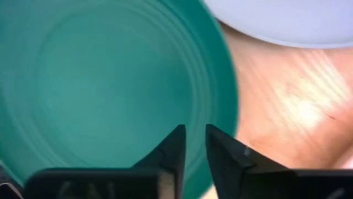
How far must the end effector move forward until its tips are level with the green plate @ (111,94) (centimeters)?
Close to 6.8 centimeters.
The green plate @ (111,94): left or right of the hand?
Left for the green plate @ (111,94).
